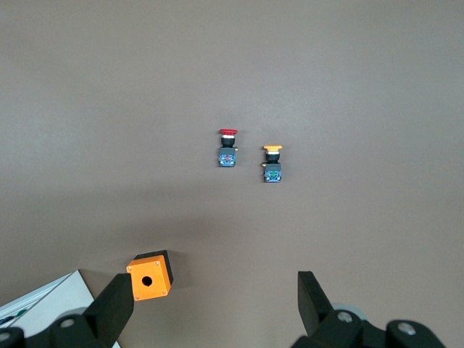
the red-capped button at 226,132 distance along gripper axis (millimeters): 429
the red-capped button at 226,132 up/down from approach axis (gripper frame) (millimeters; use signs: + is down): -99
